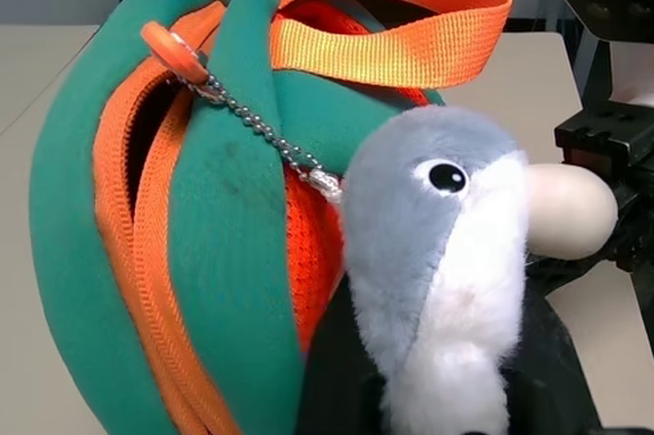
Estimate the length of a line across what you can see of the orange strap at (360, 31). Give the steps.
Real span ≈ 6.1 cm
Edge pixels: (272, 31), (501, 31)
Span in the image = 501 − 272 = 229 px
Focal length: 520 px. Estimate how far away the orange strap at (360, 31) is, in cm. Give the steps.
Distance from the camera = focal length × real span / span in the image = 520 × 6.1 / 229 = 13.9 cm
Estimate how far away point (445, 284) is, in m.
0.080
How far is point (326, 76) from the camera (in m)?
0.133
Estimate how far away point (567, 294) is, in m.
0.394
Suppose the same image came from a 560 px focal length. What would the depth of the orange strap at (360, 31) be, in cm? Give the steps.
Distance from the camera = focal length × real span / span in the image = 560 × 6.1 / 229 = 14.9 cm
